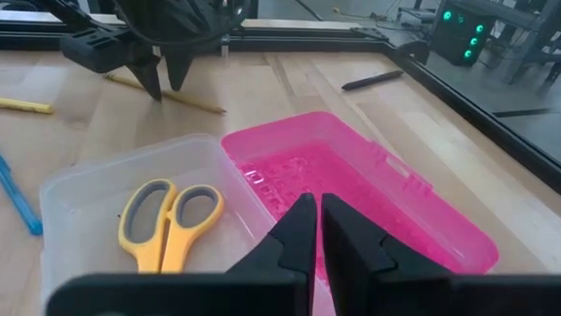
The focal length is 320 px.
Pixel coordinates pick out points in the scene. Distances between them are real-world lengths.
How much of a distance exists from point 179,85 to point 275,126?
0.554ft

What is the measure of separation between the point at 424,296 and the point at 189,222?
22.6 centimetres

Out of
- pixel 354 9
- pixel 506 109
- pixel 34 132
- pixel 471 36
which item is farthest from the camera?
pixel 354 9

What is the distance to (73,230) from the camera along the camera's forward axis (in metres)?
0.241

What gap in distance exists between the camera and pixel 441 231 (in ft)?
0.855

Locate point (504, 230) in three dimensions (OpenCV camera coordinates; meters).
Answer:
(0.204, 0.066, 0.279)

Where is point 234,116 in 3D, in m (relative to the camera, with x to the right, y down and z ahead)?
(-0.056, -0.051, 0.390)

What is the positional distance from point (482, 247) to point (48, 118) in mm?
435

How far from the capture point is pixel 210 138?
0.940 feet

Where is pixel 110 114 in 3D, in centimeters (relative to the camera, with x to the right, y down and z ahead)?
(-19.5, -5.0, 36.9)

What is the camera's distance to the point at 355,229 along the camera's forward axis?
0.248ft

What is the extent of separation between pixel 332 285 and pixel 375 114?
14.51 inches

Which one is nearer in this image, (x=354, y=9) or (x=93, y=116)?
(x=93, y=116)

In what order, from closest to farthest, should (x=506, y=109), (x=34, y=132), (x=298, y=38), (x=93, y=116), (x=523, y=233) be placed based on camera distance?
(x=523, y=233) → (x=34, y=132) → (x=93, y=116) → (x=298, y=38) → (x=506, y=109)

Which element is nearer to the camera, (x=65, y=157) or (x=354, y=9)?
(x=65, y=157)

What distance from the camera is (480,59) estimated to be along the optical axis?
315.6cm

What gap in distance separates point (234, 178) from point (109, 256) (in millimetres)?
104

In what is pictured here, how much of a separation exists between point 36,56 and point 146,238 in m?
0.402

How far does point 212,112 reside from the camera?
392mm

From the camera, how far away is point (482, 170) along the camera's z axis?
34.8 centimetres

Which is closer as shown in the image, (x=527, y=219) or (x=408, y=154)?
(x=527, y=219)

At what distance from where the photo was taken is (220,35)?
0.324 m

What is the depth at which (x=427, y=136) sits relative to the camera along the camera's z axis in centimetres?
39.5
